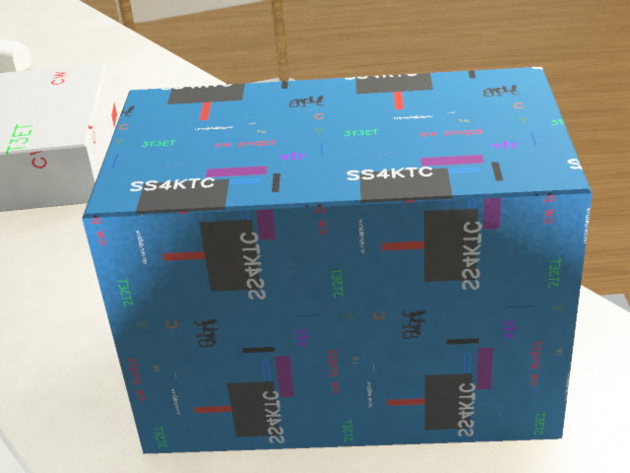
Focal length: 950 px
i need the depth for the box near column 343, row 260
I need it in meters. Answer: 0.232
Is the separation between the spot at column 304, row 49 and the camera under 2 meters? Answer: No.
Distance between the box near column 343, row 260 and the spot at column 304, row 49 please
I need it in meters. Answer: 3.640
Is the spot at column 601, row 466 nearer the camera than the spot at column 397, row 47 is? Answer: Yes.
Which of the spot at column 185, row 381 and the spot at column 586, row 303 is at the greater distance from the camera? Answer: spot at column 586, row 303
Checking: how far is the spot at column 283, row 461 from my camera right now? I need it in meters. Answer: 0.269
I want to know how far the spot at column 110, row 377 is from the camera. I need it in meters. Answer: 0.302
